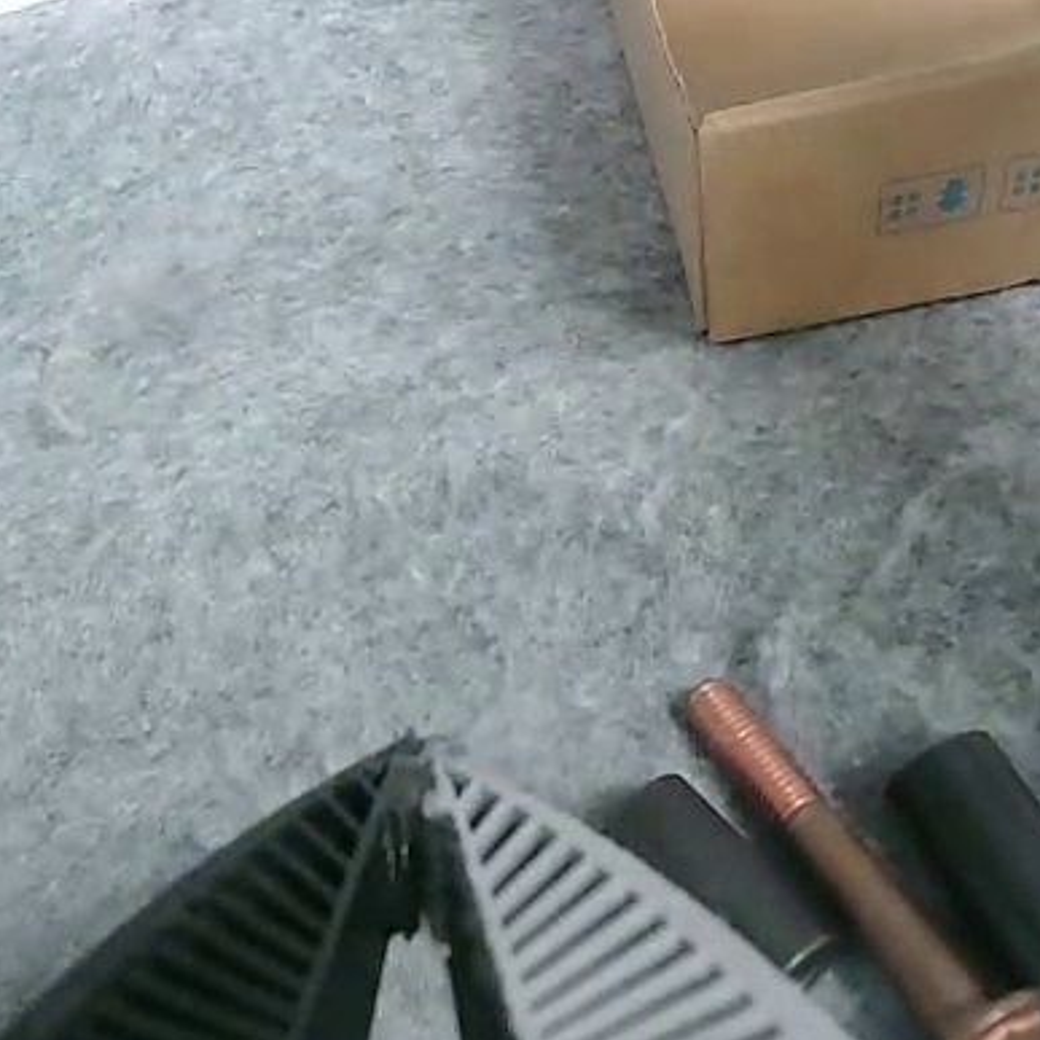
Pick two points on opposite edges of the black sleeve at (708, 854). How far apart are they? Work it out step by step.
Physical size: about 3.6 cm
Edges: (628, 792), (832, 950)
Apparent size = sqrt((832 - 628)^2 + (950 - 792)^2) = 258 px
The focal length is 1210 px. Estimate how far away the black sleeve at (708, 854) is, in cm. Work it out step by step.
Depth = focal length * physical size / apparent size = 1210 * 3.6 / 258 = 16.9 cm
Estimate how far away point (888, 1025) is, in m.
0.17
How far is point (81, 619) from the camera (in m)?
0.24
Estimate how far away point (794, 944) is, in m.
0.16
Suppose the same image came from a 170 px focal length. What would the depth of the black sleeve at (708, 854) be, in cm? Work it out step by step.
Depth = focal length * physical size / apparent size = 170 * 3.6 / 258 = 2.4 cm
